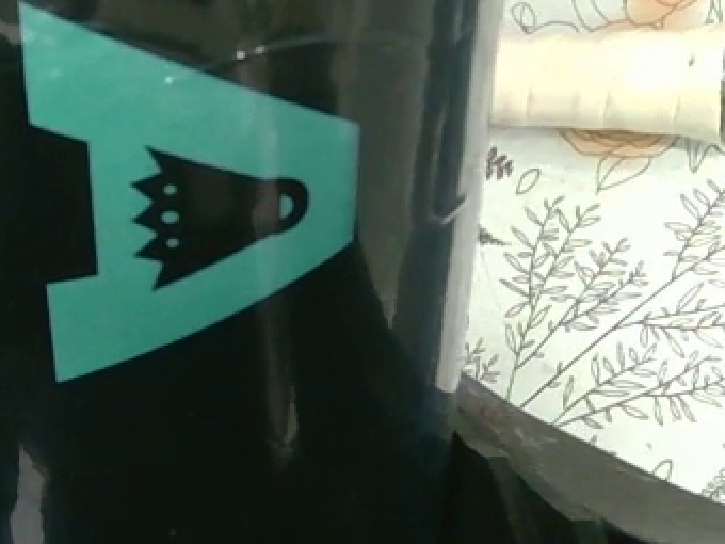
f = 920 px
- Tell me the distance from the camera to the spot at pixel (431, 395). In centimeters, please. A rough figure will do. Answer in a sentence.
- The camera sees the spot at pixel (431, 395) at a depth of 9 cm.
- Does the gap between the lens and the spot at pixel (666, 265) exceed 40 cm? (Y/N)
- N
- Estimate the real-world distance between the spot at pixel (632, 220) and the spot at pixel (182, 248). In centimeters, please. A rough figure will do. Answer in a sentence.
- The distance separating the spot at pixel (632, 220) and the spot at pixel (182, 248) is roughly 23 cm.
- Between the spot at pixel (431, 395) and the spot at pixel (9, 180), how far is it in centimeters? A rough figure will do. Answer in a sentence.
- The direct distance between the spot at pixel (9, 180) and the spot at pixel (431, 395) works out to 4 cm.
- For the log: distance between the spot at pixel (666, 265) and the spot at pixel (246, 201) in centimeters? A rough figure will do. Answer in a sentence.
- The Euclidean distance from the spot at pixel (666, 265) to the spot at pixel (246, 201) measures 22 cm.
